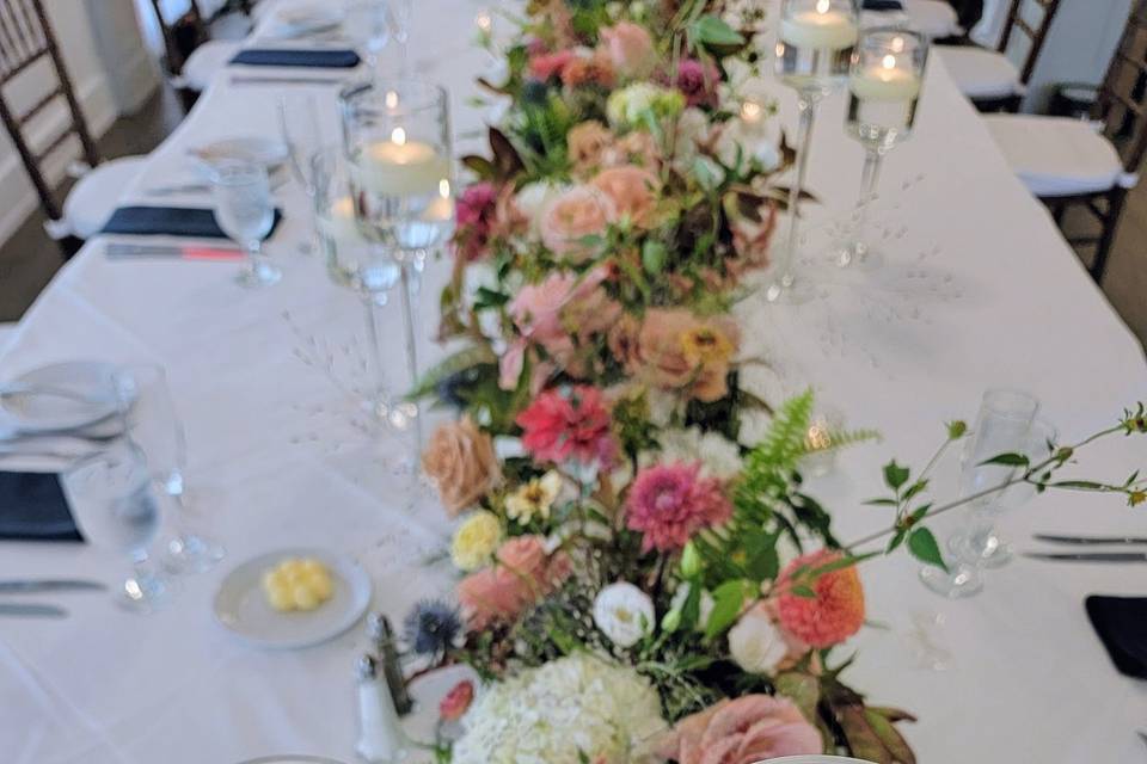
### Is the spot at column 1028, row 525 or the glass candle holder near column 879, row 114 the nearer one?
The spot at column 1028, row 525

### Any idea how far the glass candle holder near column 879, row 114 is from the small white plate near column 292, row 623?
1.01 m

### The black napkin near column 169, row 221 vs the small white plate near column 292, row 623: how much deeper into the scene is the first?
0.61 m

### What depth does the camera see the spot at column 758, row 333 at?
1.94 m

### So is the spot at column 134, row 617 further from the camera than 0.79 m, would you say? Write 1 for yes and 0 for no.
1

